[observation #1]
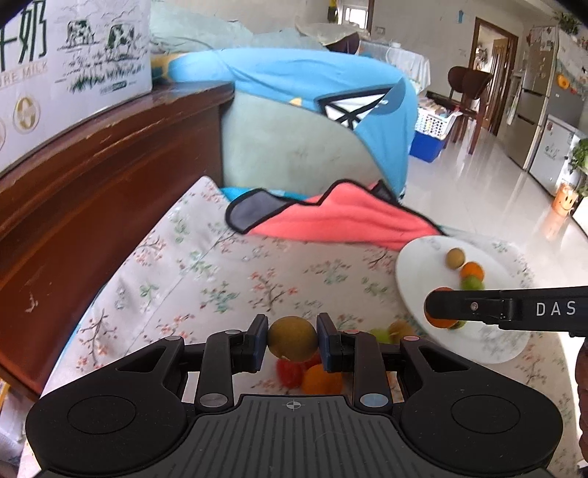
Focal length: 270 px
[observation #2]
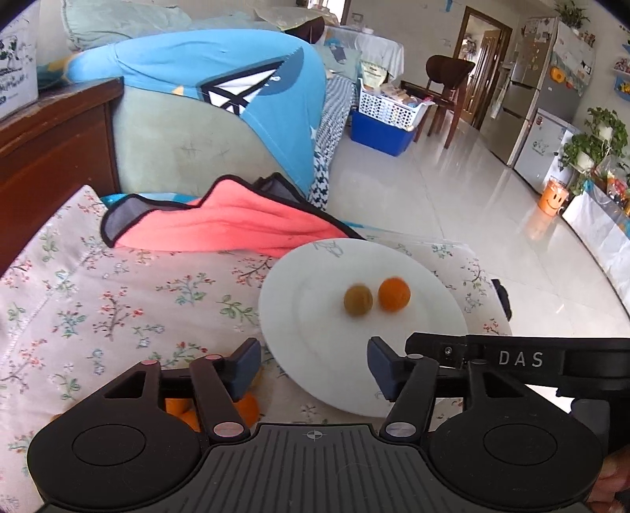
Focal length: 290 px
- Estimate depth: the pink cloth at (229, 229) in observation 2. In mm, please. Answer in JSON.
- {"result_mm": 309}
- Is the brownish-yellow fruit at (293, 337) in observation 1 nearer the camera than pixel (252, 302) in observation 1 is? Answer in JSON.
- {"result": true}
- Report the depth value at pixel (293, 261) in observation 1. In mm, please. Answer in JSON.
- {"result_mm": 322}
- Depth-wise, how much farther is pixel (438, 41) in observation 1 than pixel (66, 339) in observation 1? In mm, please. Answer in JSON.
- {"result_mm": 2689}
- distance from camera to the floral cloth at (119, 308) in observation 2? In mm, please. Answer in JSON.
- {"result_mm": 228}
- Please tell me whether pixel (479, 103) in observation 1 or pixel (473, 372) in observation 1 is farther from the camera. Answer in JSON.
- {"result": "pixel (479, 103) in observation 1"}
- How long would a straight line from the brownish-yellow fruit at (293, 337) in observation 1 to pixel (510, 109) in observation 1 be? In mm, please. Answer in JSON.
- {"result_mm": 3873}
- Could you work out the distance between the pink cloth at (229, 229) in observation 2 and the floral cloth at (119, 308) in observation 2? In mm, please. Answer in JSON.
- {"result_mm": 144}
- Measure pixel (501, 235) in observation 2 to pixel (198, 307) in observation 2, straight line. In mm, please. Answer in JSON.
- {"result_mm": 1392}
